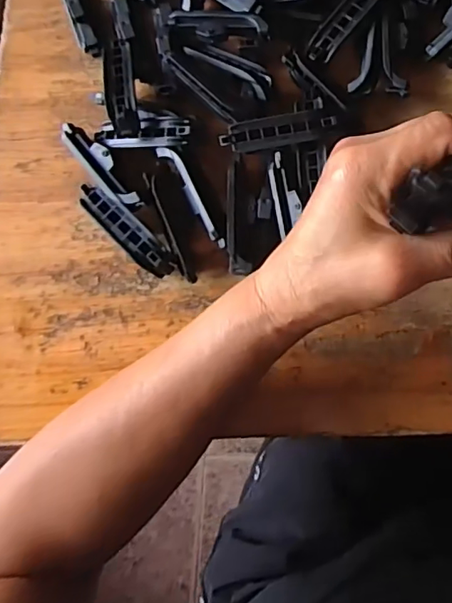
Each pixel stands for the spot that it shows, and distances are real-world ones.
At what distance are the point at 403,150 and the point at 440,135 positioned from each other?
0.052 ft

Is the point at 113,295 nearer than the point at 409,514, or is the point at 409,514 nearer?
the point at 113,295

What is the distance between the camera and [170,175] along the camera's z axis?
1.084 feet

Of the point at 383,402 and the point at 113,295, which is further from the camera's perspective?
the point at 113,295

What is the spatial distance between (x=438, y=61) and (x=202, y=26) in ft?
0.520

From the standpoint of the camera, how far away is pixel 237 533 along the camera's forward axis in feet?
1.455

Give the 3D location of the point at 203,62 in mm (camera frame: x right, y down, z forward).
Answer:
(-15, -157, 327)

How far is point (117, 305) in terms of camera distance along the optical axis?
343 mm

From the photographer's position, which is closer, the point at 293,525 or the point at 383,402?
the point at 383,402

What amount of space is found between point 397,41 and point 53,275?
263mm

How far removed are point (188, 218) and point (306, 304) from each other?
5.20 inches

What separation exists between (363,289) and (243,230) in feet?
0.395

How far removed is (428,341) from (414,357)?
12 millimetres

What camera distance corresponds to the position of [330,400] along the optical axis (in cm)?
31.7

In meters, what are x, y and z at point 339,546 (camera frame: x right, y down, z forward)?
(0.080, 0.154, 0.385)

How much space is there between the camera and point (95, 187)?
33.5cm

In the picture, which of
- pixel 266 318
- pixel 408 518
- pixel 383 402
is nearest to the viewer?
pixel 266 318

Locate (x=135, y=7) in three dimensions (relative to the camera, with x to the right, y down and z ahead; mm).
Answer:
(-63, -205, 347)

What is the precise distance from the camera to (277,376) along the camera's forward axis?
322 millimetres

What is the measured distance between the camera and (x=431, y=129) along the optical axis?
0.186 meters

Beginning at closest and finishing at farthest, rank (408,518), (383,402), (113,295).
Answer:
(383,402)
(113,295)
(408,518)

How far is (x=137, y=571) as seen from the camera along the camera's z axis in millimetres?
1075

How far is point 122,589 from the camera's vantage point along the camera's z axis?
3.502 feet
